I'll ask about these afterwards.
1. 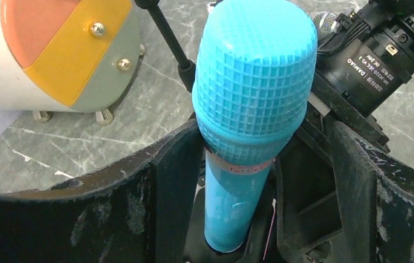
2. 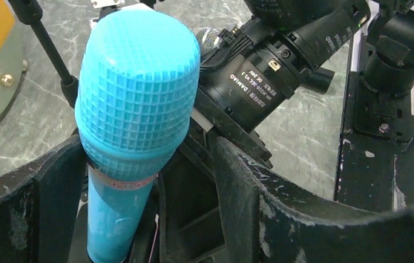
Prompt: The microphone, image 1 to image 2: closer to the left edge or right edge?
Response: left edge

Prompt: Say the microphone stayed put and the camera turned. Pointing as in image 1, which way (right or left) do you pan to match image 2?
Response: right

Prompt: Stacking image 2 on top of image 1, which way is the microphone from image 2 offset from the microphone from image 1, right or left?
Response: left

